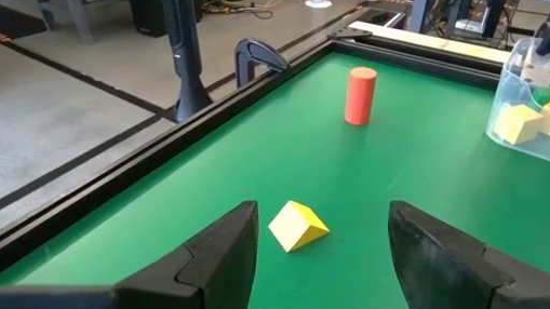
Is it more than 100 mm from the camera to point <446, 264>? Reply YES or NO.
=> NO
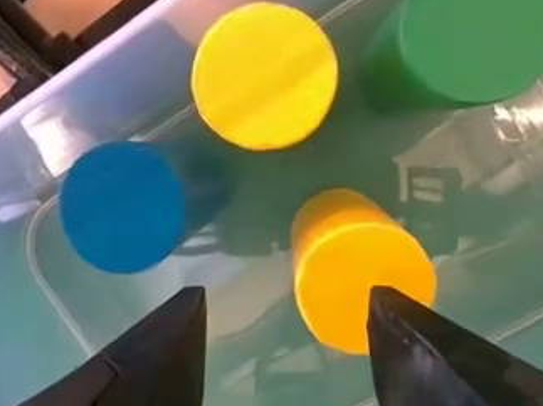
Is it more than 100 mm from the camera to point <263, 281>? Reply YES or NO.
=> YES
